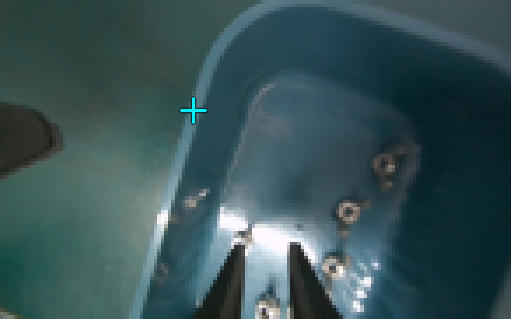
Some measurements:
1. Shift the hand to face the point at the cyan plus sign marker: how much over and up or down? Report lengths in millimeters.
Left by 31 millimeters and up by 68 millimeters.
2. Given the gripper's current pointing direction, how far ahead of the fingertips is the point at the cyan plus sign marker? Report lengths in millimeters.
26 millimeters.
